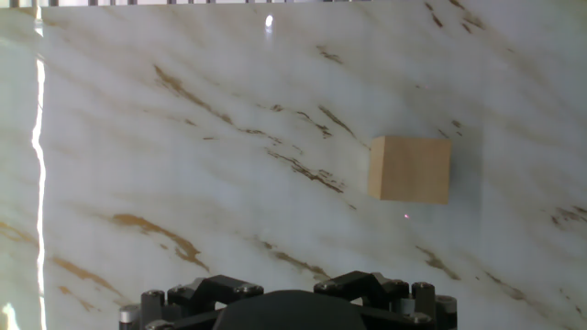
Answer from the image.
Find out if the point at (495, 16) is farther than 70 centimetres from the camera
(yes/no)
No
If you measured from the camera, would the point at (196, 138) or the point at (404, 178) be closer?
The point at (404, 178)
Check: the point at (187, 100) nearer than 20 centimetres to camera? (yes/no)
No
Let me know the depth of the point at (503, 97). Answer in centimetres.
About 43 centimetres
Judging from the image, how far is the point at (187, 100) from the point at (475, 196), in centimetres?
About 31 centimetres
Please verify whether the lens is less than 60 centimetres from the point at (473, 163). (yes/no)
Yes
Can you estimate how far the point at (503, 97) is from the point at (404, 178), in centimetres?
About 16 centimetres
Distance, the point at (196, 138) to the point at (473, 163), in centimetres?
About 29 centimetres
